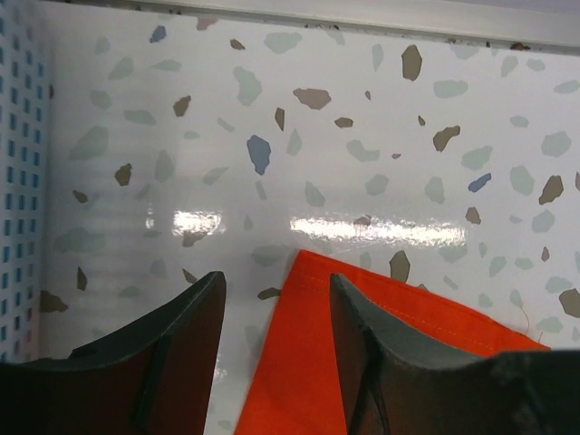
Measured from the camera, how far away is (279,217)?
197mm

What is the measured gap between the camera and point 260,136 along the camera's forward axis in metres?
0.195

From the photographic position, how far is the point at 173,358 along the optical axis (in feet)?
0.268

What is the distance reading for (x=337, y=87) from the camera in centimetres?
19.9

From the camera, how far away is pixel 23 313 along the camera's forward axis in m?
0.170

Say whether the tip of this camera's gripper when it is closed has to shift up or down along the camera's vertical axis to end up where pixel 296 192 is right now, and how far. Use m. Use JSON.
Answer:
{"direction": "up", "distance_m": 0.040}

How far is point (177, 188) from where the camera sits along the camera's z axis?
0.629 feet

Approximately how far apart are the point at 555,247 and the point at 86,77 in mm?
286

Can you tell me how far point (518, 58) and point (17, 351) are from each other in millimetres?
311

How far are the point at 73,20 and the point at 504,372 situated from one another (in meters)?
0.239

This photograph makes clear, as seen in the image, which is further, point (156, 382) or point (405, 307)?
point (405, 307)

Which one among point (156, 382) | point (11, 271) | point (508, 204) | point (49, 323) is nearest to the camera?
point (156, 382)

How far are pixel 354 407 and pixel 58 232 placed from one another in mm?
176

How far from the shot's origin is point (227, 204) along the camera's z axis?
0.194 meters

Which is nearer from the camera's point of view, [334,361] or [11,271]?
[11,271]

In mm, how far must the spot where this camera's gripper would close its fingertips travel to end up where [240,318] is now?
60

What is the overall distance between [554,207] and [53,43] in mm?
298

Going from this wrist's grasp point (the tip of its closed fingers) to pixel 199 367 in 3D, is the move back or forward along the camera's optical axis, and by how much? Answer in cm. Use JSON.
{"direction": "back", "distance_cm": 4.3}

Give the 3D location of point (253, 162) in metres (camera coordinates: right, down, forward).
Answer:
(-0.023, -0.032, 0.195)

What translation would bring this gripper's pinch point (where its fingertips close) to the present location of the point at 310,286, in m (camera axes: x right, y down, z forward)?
(0.016, 0.013, 0.049)

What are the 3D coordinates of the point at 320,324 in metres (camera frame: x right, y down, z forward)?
(0.014, 0.059, 0.198)

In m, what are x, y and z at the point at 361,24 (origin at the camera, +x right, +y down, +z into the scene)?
(0.037, -0.111, 0.200)

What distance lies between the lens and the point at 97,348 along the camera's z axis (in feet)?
0.235

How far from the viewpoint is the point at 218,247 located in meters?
0.194

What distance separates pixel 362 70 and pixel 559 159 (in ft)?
0.429

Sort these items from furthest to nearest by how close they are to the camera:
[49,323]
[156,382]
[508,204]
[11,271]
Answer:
[508,204] → [49,323] → [11,271] → [156,382]

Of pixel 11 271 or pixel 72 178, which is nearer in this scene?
pixel 11 271
